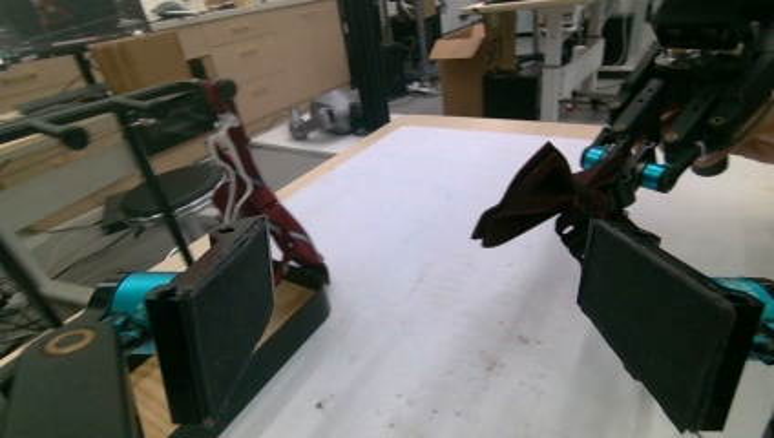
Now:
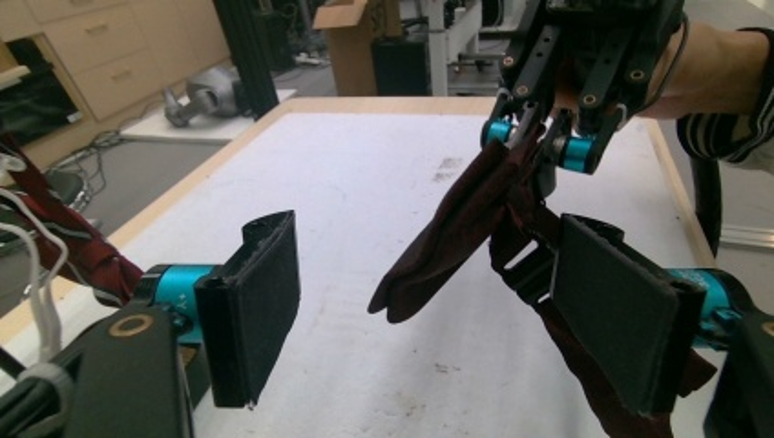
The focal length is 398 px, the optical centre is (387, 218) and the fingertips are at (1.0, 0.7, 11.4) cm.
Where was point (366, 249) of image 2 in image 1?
[465, 238]
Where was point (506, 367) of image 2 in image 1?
[586, 348]
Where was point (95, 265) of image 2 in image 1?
[262, 206]
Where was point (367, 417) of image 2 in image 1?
[452, 364]
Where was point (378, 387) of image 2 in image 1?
[464, 344]
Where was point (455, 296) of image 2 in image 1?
[544, 286]
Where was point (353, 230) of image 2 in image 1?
[454, 223]
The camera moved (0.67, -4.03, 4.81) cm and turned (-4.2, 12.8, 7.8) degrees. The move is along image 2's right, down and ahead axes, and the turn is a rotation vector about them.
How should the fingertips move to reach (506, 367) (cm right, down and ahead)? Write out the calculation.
Same point in image 1: (586, 348)
Lens distortion: small
Corrected for the turn = (586, 348) rotated by (4.2, -12.8, -7.8) degrees = (494, 288)
Parallax in y = 288 - 367 = -79 px
Pixels from centre = 288 - 218 = 70 px
Depth = (focal length * move down - pixels from centre * move ahead) / parallax = (398 * (-4.03) - 70 * 4.81) / (-79) = (-1603.94 - 336.7) / (-79) = -1940.64 / (-79) = 24.6 cm
Right of the camera = (x - centre x) * depth / focal length = (506 - 387) * 24.6 / 398 = 7.4 cm
Down from the camera = (y - centre y) * depth / focal length = (367 - 218) * 24.6 / 398 = 9.2 cm
From the fingertips = (right, down, depth) - fingertips = (7.4, 9.2, 24.6) - (1.0, 0.7, 11.4) = (6.4, 8.5, 13.2) cm
Would the fingertips close on that exact spot? no
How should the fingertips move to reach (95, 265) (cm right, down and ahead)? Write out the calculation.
Same point in image 1: (262, 206)
Lens distortion: small
Corrected for the turn = (262, 206) rotated by (4.2, -12.8, -7.8) degrees = (152, 199)
Parallax in y = 199 - 265 = -66 px
Pixels from centre = 199 - 218 = -19 px
Depth = (focal length * move down - pixels from centre * move ahead) / parallax = (398 * (-4.03) - (-19) * 4.81) / (-66) = (-1603.94 - (-91.39)) / (-66) = -1512.55 / (-66) = 22.9 cm
Right of the camera ~ -17.0 cm
Down from the camera ~ 2.7 cm
From the fingertips = (right, down, depth) - fingertips = (-17.0, 2.7, 22.9) - (1.0, 0.7, 11.4) = (-18.0, 2.0, 11.5) cm
Would the fingertips close on that exact spot? no
